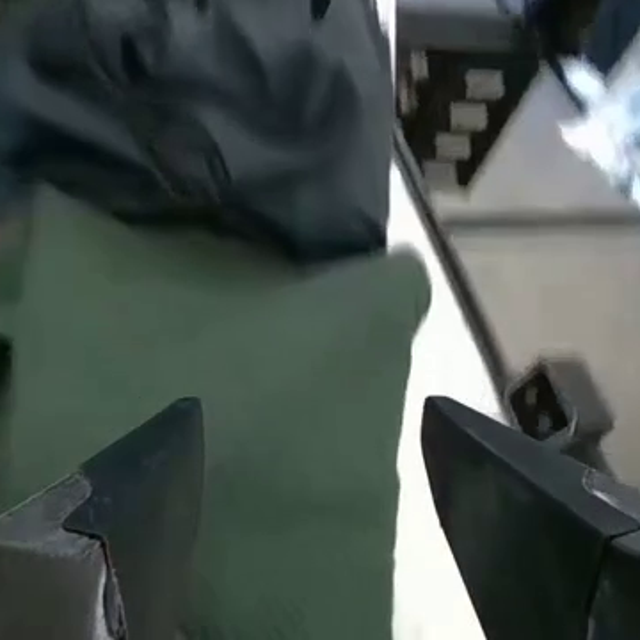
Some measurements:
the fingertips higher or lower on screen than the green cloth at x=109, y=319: lower
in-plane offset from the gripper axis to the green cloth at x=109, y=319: left 10 centimeters, down 5 centimeters
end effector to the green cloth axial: 22 centimeters
